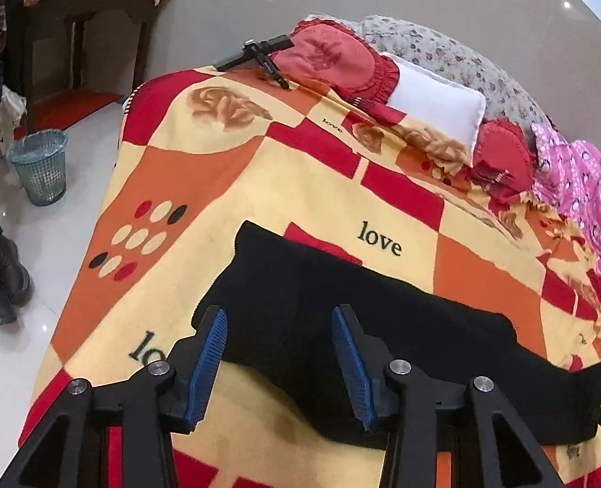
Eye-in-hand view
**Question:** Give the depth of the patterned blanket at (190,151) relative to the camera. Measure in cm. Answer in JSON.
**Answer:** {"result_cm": 42.0}

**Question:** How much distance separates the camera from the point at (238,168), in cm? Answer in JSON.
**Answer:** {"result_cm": 32.3}

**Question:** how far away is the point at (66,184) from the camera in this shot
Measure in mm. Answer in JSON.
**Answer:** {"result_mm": 869}

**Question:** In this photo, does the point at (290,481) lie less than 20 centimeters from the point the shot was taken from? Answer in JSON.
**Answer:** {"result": true}

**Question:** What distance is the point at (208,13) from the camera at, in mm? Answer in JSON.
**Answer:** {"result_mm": 1089}

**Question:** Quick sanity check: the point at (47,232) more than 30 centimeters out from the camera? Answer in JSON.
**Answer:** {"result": true}

